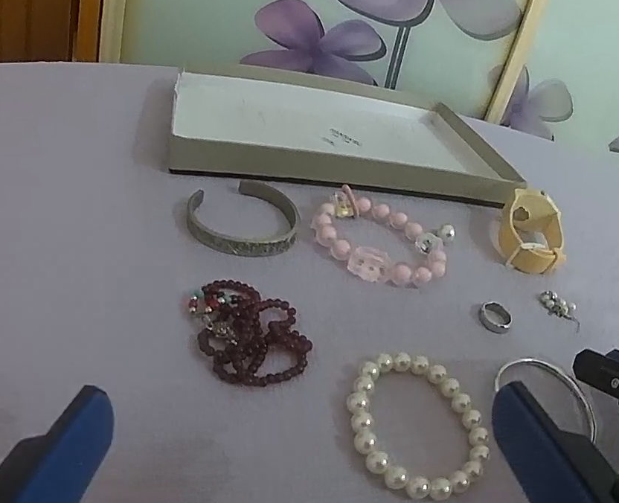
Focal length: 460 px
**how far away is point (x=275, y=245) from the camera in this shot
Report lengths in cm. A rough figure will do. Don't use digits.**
twenty-five centimetres

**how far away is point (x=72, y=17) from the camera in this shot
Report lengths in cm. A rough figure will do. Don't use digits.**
one hundred seven centimetres

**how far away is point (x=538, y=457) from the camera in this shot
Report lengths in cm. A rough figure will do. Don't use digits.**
eight centimetres

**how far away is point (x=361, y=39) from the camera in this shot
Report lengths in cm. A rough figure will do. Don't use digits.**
eighty-two centimetres

